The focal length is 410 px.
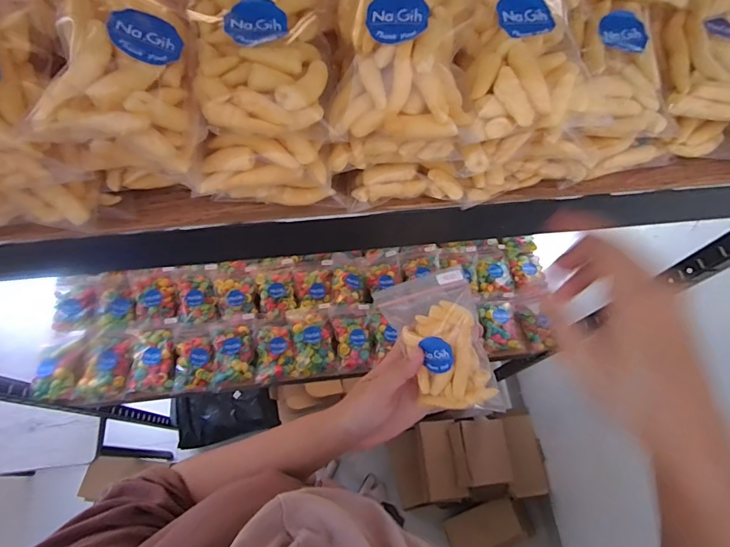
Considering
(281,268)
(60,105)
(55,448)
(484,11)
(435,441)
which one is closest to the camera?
(60,105)

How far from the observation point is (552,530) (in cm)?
121.9

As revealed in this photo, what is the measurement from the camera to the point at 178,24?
0.622 ft

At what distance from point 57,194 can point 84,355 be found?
59.7 centimetres

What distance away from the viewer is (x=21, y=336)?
1047mm

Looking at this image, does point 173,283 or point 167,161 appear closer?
point 167,161

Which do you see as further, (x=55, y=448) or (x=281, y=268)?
(x=55, y=448)

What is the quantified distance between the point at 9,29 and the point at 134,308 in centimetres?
59.3

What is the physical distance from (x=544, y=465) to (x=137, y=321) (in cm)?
116.5

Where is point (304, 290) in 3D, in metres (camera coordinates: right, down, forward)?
(-0.110, 0.031, 0.746)

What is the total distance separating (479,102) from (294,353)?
1.868ft

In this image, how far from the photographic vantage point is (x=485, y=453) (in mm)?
1155

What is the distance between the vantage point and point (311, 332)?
27.60 inches

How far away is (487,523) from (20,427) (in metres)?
1.210

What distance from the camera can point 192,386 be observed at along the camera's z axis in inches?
26.27

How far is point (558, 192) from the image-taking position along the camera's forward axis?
10.29 inches

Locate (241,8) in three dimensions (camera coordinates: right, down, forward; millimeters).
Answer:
(-57, -123, 191)

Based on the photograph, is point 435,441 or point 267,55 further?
point 435,441

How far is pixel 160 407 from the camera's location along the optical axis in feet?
3.941

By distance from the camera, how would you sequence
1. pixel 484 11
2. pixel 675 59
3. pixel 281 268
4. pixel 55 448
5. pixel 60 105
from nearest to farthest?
pixel 60 105 < pixel 484 11 < pixel 675 59 < pixel 281 268 < pixel 55 448

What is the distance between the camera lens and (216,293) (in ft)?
2.388

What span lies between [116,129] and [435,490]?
125.6 centimetres

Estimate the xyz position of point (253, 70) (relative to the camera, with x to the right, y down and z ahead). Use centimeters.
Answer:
(-5.0, -9.1, 18.5)
